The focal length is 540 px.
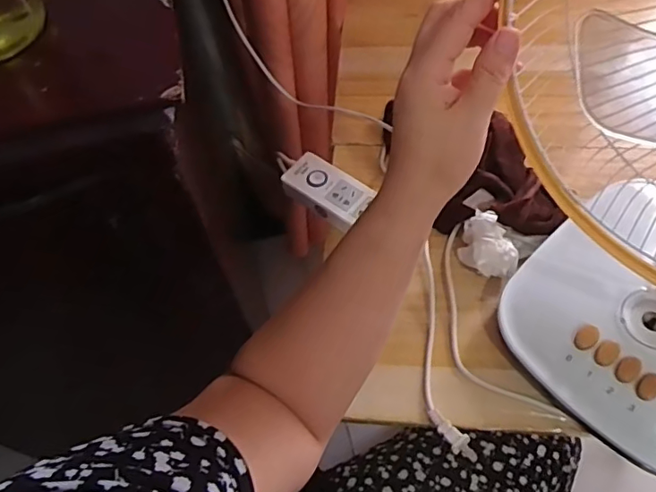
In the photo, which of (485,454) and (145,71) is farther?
(485,454)

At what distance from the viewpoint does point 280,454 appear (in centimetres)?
36.0

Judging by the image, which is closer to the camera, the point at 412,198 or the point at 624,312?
the point at 412,198

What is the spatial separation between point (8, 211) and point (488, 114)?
0.366m

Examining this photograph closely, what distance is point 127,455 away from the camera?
0.288 m

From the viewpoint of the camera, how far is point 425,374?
544 millimetres

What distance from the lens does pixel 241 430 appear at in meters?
0.340

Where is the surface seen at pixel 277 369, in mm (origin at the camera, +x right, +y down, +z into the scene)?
(-35, 87, 377)

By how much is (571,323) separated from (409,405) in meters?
0.173

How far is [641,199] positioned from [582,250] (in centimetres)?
15.3

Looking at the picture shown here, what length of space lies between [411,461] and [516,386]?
138 millimetres

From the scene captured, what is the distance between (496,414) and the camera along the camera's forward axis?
51.9 cm

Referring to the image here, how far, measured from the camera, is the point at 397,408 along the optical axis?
1.730ft

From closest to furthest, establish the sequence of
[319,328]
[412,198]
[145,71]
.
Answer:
[412,198] → [319,328] → [145,71]

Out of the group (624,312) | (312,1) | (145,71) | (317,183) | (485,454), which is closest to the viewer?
(145,71)

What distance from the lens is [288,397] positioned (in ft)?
1.221

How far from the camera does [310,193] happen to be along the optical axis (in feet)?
2.098

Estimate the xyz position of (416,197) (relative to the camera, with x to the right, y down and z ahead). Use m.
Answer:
(0.054, -0.030, 0.329)

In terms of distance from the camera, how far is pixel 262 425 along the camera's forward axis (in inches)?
13.80

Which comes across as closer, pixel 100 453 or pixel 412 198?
pixel 100 453

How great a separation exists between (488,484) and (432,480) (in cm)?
5.7

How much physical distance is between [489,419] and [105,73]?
455mm

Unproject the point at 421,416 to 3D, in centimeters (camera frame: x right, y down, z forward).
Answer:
(9.2, 16.6, 52.4)
